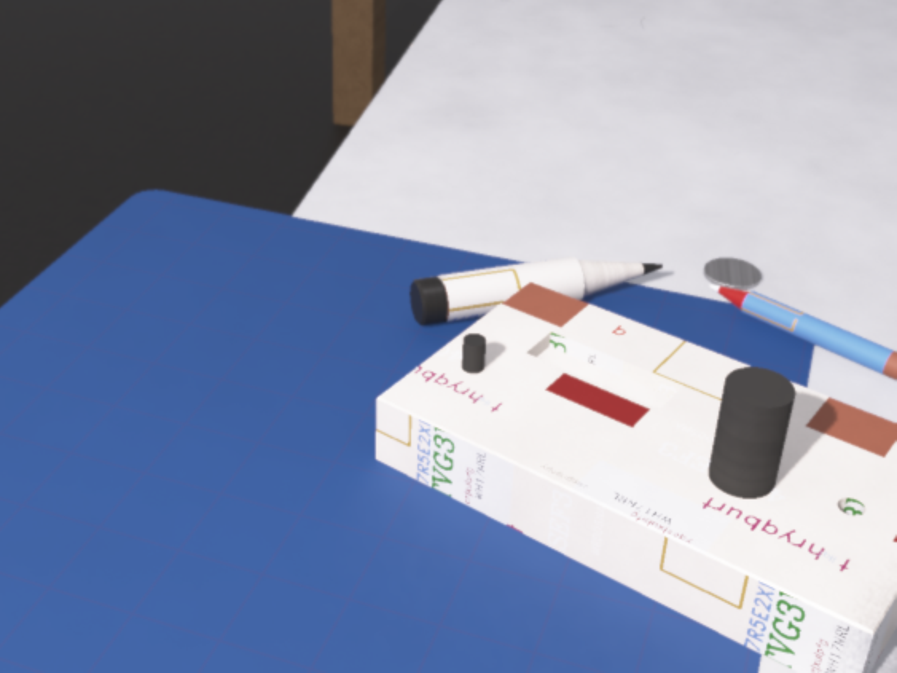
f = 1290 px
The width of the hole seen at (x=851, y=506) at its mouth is 0.007 meters.
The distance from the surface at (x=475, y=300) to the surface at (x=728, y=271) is 0.107 meters.
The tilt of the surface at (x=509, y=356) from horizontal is 0 degrees.
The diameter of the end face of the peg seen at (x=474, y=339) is 0.007 meters.
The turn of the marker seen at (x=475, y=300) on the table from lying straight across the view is 19 degrees.
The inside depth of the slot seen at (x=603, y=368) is 0.006 meters.
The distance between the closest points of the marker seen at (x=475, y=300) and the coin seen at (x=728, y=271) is 0.021 meters.
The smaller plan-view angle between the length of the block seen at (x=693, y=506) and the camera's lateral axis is 35 degrees.
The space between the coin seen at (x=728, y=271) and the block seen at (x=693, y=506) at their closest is 0.075 meters.
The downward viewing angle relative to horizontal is 34 degrees.
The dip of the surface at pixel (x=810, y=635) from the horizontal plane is 90 degrees.
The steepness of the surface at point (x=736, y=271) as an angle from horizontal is 0 degrees.
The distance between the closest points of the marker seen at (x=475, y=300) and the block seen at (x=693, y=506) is 0.011 meters.
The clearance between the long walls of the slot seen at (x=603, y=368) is 0.015 meters.
